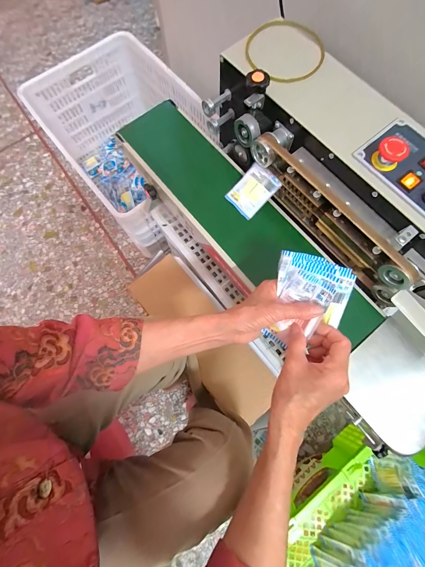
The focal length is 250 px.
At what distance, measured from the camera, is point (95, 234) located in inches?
38.25

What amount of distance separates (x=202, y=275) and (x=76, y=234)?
0.638 m

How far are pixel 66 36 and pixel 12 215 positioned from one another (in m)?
0.907

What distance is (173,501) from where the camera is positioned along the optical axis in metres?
0.322

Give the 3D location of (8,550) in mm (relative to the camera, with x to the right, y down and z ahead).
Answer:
(-145, 190, 178)

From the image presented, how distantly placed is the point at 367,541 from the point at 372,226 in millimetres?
651

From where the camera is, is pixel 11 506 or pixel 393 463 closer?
pixel 11 506

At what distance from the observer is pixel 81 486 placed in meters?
0.259

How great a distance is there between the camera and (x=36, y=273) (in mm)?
931

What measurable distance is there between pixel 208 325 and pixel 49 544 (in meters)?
0.235

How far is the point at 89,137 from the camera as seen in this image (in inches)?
39.93

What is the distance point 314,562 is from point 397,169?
81.2 cm

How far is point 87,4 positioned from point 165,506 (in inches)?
73.81

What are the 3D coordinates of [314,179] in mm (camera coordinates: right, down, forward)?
(164, -168, 402)

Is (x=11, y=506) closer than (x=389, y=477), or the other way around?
(x=11, y=506)

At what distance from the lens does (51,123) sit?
89.6 cm

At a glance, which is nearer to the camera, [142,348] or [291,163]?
[142,348]

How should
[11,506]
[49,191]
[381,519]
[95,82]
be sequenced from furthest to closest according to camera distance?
[49,191]
[95,82]
[381,519]
[11,506]

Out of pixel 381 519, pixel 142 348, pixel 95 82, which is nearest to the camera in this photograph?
pixel 142 348

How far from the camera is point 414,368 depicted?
414mm

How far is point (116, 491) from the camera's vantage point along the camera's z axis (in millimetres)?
384

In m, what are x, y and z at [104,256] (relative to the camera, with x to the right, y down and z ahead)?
(-0.411, -0.102, 0.948)

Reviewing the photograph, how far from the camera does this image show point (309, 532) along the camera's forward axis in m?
0.580
